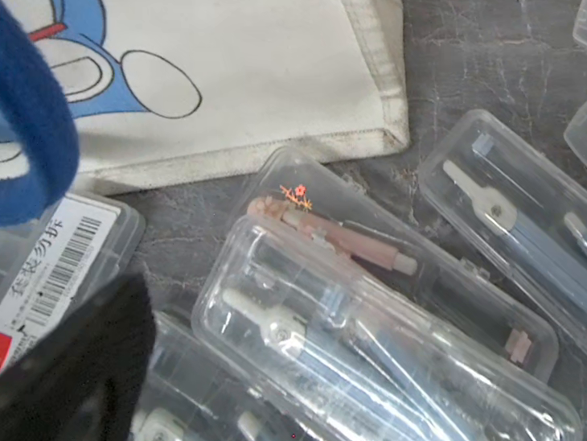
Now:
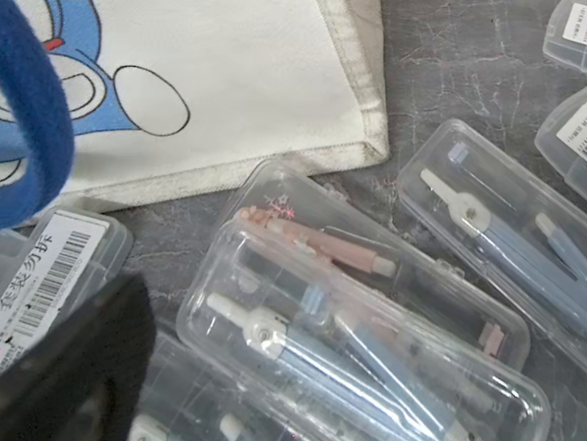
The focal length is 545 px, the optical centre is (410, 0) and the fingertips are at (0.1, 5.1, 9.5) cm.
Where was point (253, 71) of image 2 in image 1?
[268, 58]
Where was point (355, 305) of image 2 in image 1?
[376, 310]
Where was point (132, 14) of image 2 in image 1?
[138, 1]
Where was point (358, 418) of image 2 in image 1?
[380, 426]
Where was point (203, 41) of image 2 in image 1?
[214, 28]
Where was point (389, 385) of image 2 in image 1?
[411, 394]
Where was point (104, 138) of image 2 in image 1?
[112, 119]
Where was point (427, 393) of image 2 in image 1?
[451, 404]
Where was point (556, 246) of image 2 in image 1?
[586, 248]
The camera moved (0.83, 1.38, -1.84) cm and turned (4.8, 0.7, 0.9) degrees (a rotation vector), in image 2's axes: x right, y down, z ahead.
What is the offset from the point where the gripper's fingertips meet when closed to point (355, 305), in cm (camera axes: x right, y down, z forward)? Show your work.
In image 1: (376, 310)
Lens distortion: small
Corrected for the turn = (376, 310) rotated by (-4.8, -0.7, -0.9) degrees = (373, 374)
Parallax in y = 374 − 305 = 69 px
Pixels from centre = 374 − 0 = 374 px
Depth = (focal length × move down − pixels from centre × move ahead) / parallax = (545 × 1.38 − 374 × (-1.84)) / 69 = (752.1 − (-688.16)) / 69 = 1440.26 / 69 = 20.9 cm
Right of the camera ≈ -2.1 cm
Down from the camera ≈ 10.9 cm
Offset = (right, down, depth) − fingertips = (-2.1, 10.9, 20.9) − (0.1, 5.1, 9.5) = (-2.2, 5.8, 11.4) cm
Between the fingers? no
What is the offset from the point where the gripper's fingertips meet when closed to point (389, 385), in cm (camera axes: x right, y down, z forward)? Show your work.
In image 1: (411, 394)
Lens distortion: small
Corrected for the turn = (411, 394) rotated by (-4.8, -0.7, -0.9) degrees = (411, 468)
Parallax in y = 468 − 385 = 83 px
Pixels from centre = 468 − 0 = 468 px
Depth = (focal length × move down − pixels from centre × move ahead) / parallax = (545 × 1.38 − 468 × (-1.84)) / 83 = (752.1 − (-861.12)) / 83 = 1613.22 / 83 = 19.4 cm
Right of the camera ≈ -0.8 cm
Down from the camera ≈ 12.8 cm
Offset = (right, down, depth) − fingertips = (-0.8, 12.8, 19.4) − (0.1, 5.1, 9.5) = (-0.9, 7.7, 9.9) cm
Between the fingers? no
